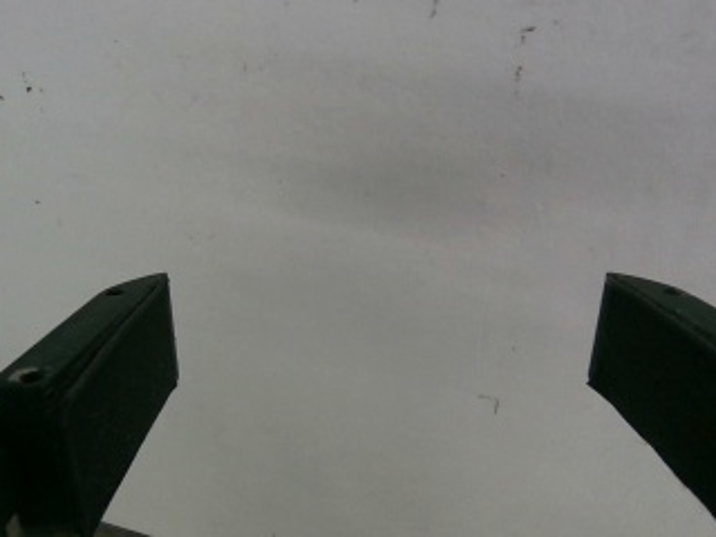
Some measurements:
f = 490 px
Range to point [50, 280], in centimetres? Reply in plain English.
Along the camera's viewing axis, point [50, 280] is 19.3 centimetres out.
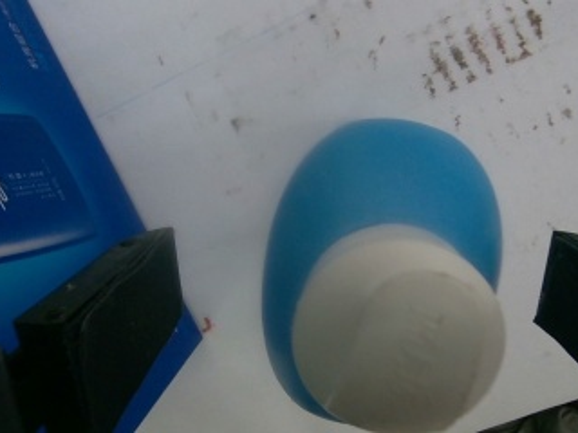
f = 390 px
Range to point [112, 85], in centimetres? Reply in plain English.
Along the camera's viewing axis, point [112, 85] is 24.7 centimetres out.
